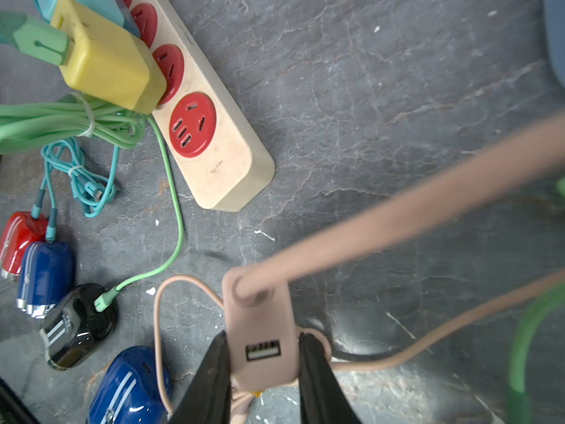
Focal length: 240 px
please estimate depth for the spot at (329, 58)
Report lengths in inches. ~5.5 in.
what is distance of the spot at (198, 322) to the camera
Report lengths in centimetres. ~17.2 cm.
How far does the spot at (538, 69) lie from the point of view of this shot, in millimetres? ~106 mm.
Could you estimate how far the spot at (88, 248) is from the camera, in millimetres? ~231 mm.
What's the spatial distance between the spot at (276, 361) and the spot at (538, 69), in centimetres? ~15.1 cm.
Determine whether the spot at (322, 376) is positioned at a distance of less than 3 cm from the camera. No.
